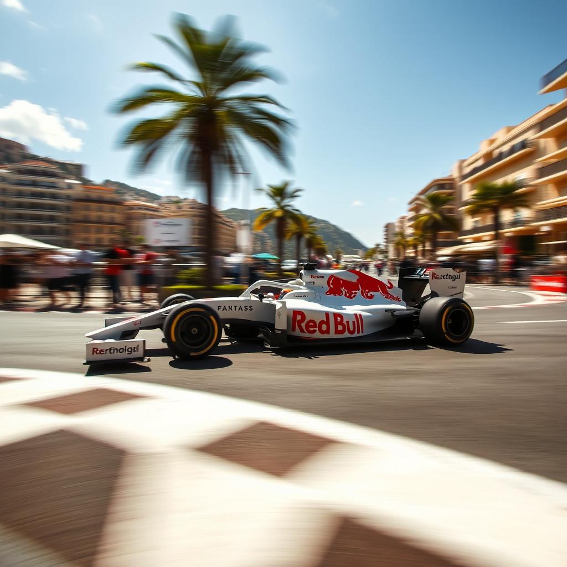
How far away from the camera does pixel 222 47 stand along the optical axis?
39.3 ft

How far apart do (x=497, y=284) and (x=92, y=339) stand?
2292cm

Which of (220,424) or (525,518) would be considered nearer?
(525,518)

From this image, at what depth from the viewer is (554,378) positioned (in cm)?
391

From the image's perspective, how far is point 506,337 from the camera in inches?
247

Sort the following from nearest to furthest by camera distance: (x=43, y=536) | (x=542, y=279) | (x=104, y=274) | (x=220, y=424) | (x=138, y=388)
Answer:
(x=43, y=536)
(x=220, y=424)
(x=138, y=388)
(x=104, y=274)
(x=542, y=279)

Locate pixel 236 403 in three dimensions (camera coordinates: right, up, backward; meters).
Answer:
(-0.35, -0.88, -3.14)

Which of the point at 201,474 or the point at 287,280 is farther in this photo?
the point at 287,280

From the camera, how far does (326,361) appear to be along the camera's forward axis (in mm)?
4652

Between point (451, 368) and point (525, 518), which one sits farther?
point (451, 368)

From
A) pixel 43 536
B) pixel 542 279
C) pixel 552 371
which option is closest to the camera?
pixel 43 536

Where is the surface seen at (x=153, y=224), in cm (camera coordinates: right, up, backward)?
(-393, 178, -1297)

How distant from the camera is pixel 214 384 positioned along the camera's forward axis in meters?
3.67

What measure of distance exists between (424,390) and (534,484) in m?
1.54

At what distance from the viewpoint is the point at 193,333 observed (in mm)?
4582

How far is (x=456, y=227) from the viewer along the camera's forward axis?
145 ft

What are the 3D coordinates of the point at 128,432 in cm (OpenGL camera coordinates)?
(-91, -88, -253)

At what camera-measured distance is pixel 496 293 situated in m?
16.0

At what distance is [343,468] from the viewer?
6.98 feet

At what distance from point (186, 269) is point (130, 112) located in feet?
15.4

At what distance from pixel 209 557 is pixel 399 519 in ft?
2.49

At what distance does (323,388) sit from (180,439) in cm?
145

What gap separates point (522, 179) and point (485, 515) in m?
42.3
